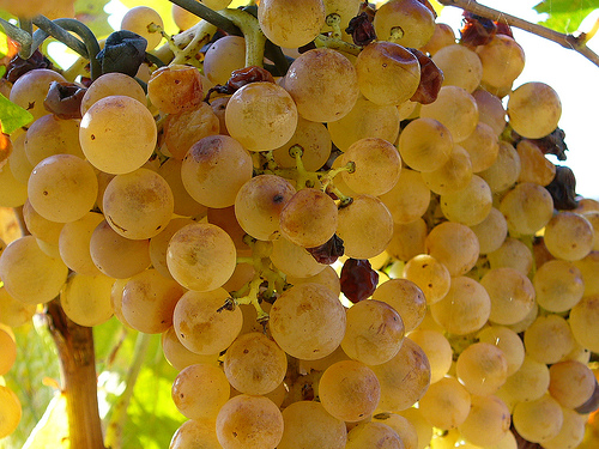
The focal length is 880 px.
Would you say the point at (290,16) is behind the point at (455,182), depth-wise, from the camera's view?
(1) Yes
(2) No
2
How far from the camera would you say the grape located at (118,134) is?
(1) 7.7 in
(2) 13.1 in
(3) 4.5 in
1
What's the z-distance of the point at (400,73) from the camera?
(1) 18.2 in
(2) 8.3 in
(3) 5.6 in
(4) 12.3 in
2
